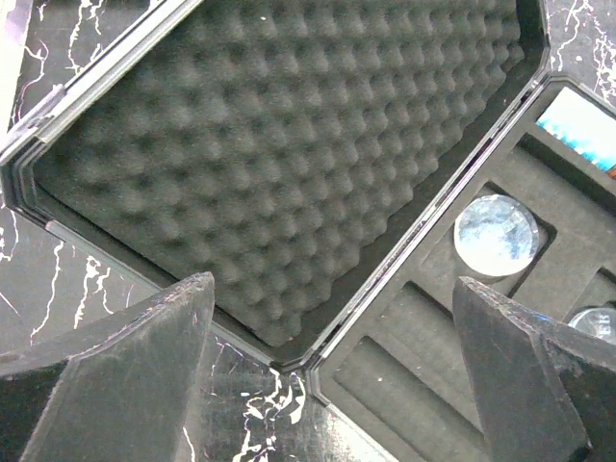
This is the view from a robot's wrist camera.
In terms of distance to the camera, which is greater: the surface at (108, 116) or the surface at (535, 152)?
the surface at (535, 152)
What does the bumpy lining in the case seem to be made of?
Dark grey foam
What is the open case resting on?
The open case is on a dark surface with white marble-like veins.
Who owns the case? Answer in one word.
Unknown
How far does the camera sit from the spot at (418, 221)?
303 millimeters
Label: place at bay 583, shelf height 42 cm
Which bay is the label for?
Bay 583
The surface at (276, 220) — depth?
263 millimeters
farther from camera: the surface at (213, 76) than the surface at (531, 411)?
yes
